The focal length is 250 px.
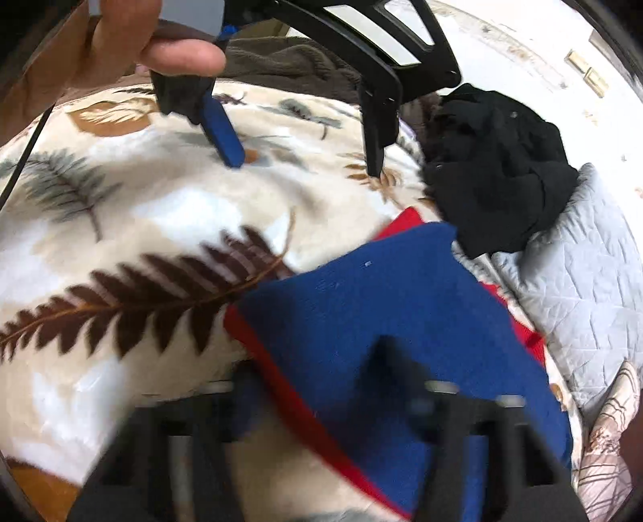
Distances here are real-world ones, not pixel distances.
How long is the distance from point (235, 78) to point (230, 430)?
1.956 feet

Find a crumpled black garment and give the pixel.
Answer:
[498,173]

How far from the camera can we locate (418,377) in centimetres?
8.2

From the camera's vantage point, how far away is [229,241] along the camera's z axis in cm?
13.5

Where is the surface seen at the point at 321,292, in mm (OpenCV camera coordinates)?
(-2, 10, 127)

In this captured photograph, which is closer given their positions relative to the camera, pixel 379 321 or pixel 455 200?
pixel 379 321

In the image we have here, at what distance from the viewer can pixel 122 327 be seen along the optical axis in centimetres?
8.4

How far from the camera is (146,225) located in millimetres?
110

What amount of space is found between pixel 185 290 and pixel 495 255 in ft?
1.474

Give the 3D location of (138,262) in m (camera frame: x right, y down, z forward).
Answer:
(-0.095, -0.006, 0.100)

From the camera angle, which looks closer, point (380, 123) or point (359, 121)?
point (380, 123)

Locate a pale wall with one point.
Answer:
(535, 52)

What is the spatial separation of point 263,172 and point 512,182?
1.180ft

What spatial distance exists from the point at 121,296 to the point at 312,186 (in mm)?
188

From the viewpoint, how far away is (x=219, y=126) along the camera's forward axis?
0.123 m

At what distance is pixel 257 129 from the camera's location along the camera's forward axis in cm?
27.0

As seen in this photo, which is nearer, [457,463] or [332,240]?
[457,463]

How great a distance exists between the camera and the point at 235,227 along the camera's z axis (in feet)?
0.455

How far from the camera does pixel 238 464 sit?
0.079 metres
